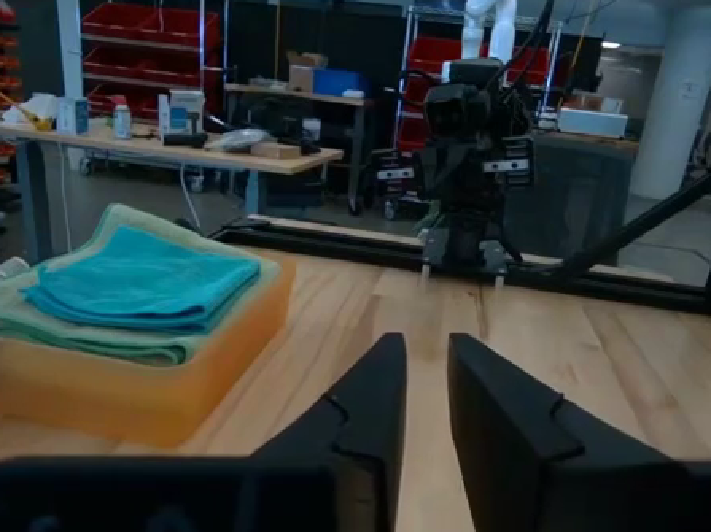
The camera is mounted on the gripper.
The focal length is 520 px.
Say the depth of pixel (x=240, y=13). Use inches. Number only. 171.3
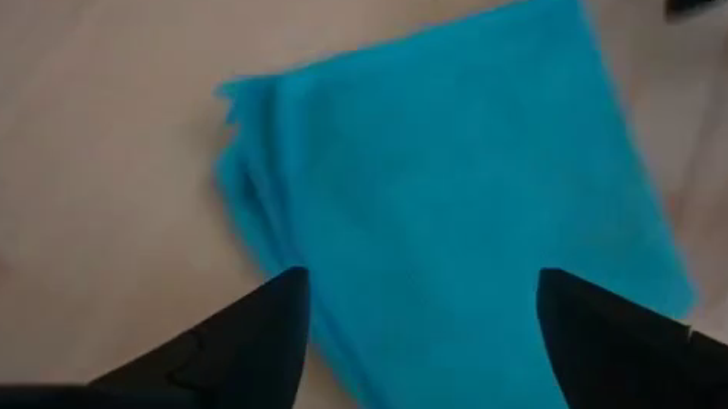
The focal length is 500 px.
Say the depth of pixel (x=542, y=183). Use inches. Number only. 7.1
